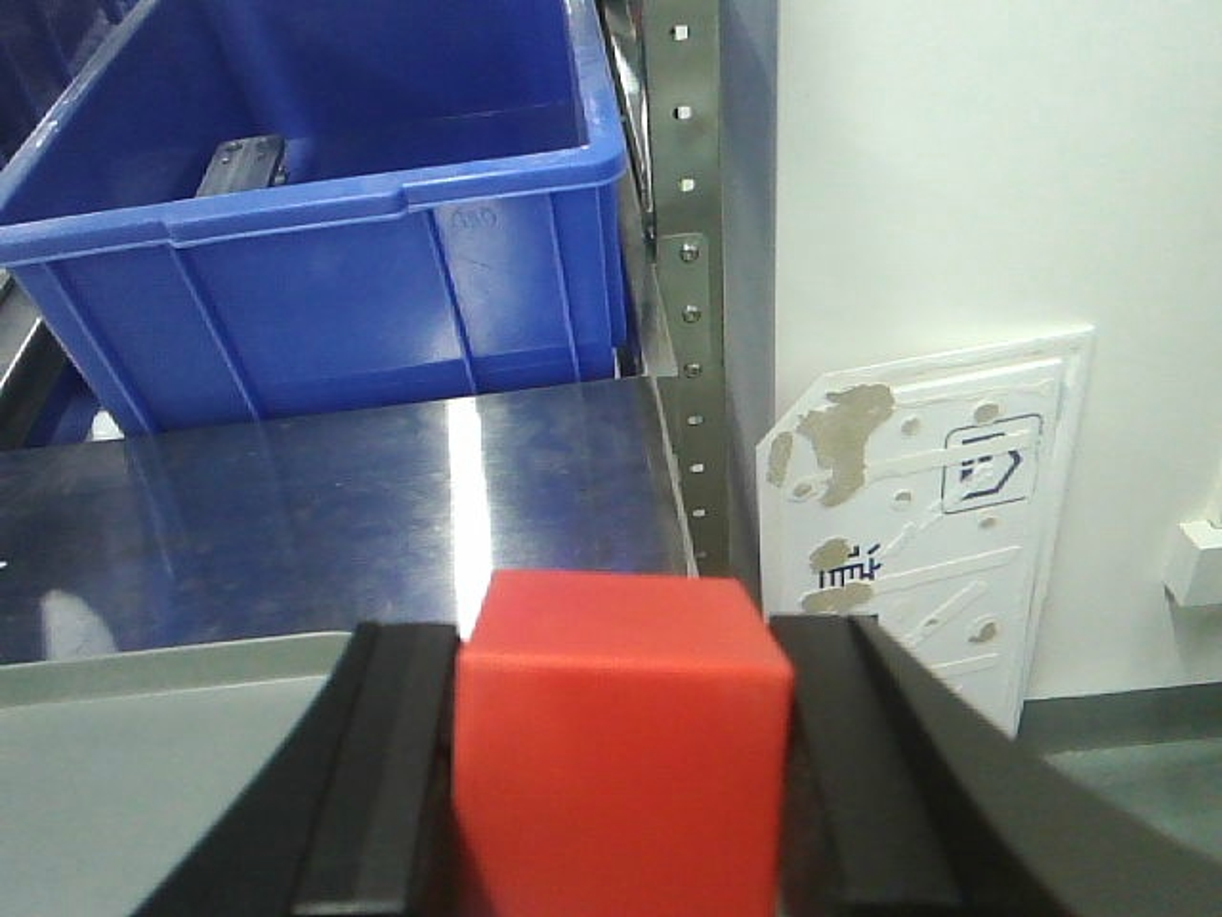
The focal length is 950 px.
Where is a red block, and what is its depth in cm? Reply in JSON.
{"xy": [615, 736], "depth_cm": 8.8}
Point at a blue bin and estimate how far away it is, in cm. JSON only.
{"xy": [323, 213], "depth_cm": 48.0}
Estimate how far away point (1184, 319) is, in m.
0.861
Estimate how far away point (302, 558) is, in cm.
46.1
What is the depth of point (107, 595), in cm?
45.5
